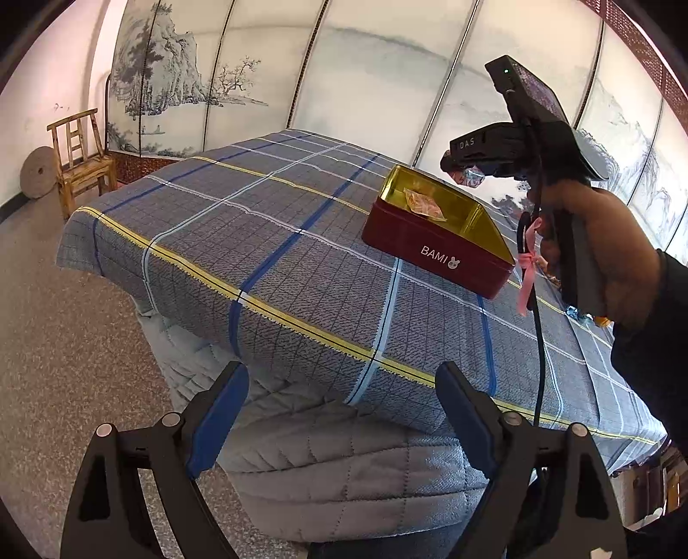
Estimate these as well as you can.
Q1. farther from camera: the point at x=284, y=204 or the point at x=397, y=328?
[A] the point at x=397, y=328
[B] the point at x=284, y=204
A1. B

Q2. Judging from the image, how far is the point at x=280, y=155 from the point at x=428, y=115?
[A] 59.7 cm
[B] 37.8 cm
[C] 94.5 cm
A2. A

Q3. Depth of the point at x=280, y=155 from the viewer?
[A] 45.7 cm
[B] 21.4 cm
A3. A

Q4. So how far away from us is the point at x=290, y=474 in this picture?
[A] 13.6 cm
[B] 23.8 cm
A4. B

